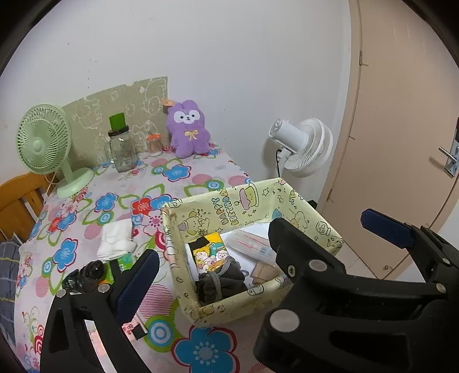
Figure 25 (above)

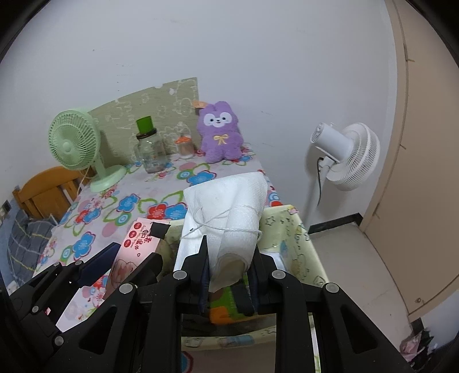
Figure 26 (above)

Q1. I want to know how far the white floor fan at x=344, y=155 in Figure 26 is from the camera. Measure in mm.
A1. 535

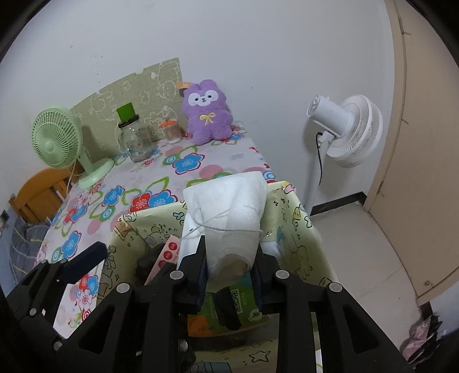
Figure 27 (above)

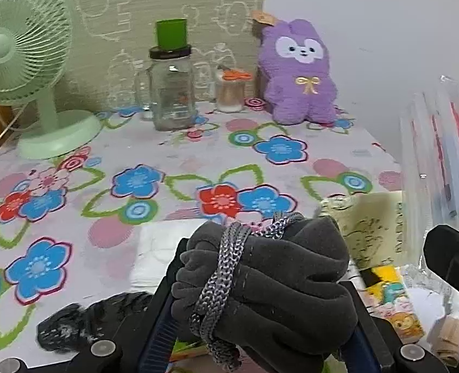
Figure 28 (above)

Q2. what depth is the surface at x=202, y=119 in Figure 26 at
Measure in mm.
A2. 545

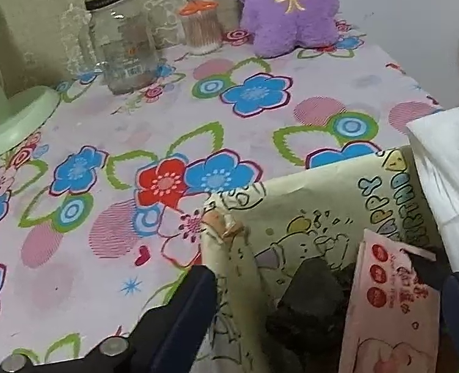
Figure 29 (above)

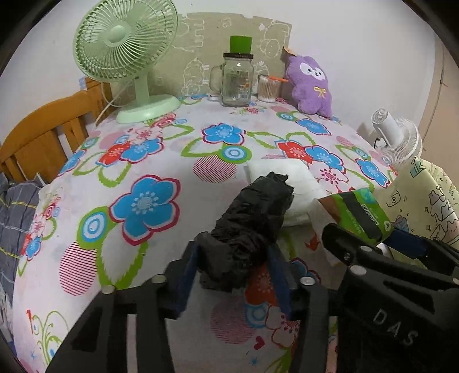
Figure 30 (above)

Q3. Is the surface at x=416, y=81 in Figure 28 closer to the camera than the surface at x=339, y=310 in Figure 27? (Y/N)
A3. N

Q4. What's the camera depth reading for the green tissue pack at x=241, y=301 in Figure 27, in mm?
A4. 126

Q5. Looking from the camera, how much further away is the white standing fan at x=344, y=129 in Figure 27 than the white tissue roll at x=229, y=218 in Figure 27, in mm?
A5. 371

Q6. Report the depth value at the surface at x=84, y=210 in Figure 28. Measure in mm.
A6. 392

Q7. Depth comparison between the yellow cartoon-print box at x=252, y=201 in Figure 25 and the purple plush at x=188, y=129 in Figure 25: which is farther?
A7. purple plush

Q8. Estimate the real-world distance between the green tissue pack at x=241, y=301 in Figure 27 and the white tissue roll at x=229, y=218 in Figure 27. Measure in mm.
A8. 79

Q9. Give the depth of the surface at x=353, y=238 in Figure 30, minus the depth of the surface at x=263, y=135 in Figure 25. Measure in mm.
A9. -728

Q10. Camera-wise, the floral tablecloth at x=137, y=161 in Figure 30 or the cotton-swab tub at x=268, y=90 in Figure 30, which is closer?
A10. floral tablecloth

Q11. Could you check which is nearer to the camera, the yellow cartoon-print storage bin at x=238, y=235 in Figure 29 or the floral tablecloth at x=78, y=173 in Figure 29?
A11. yellow cartoon-print storage bin

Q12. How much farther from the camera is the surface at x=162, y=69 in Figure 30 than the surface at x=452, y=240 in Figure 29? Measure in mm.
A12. 271

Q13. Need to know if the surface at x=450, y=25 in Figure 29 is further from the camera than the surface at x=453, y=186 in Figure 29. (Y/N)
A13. Y

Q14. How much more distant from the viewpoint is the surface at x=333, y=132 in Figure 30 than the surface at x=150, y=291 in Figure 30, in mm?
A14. 279

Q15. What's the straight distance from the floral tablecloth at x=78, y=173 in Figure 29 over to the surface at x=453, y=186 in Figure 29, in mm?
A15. 368

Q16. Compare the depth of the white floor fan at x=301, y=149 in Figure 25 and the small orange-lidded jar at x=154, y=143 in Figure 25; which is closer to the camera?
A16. small orange-lidded jar

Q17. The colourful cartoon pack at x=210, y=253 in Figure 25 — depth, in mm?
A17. 245

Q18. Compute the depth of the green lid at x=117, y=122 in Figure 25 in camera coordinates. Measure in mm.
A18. 409

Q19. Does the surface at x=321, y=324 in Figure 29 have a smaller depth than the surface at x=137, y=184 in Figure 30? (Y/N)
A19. Y

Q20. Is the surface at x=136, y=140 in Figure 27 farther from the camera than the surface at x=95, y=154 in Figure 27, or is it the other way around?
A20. surface at x=95, y=154 in Figure 27

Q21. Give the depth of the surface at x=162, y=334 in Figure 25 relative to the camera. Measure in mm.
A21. 174

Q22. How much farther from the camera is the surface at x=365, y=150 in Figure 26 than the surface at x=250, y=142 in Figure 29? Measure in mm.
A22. 87

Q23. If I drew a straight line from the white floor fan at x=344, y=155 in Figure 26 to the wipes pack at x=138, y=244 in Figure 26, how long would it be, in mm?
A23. 673

